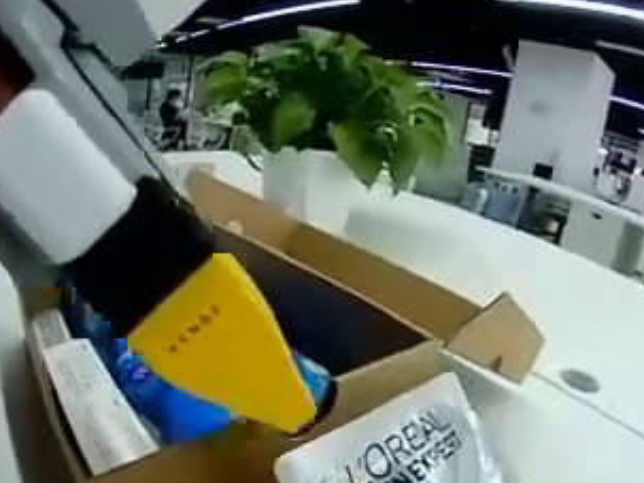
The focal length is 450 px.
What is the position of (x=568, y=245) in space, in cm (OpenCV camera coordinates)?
(172.5, -5.0, 285.4)

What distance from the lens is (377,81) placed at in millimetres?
587

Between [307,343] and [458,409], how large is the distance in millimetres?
122

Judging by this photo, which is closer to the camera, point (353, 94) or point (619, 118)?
point (353, 94)

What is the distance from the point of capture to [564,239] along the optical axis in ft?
9.425

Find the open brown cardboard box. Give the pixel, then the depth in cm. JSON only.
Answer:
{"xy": [226, 471], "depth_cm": 12.1}

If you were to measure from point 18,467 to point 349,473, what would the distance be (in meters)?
0.205

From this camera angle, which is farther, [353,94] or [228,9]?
[228,9]

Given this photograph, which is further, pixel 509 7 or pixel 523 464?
pixel 509 7

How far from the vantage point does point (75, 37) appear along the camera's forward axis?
0.101 meters

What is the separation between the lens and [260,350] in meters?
0.090

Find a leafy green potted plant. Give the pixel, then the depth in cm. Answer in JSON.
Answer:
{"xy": [328, 88], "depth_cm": 59.0}

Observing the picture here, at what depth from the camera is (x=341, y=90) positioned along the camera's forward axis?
0.591 metres

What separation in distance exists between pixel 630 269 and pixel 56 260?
3594 millimetres

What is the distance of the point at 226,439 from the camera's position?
0.119m

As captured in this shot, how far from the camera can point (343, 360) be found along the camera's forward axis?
0.757 feet

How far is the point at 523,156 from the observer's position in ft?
16.866

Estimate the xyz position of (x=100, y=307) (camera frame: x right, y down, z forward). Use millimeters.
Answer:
(-44, 11, 81)

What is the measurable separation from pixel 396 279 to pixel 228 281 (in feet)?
1.051
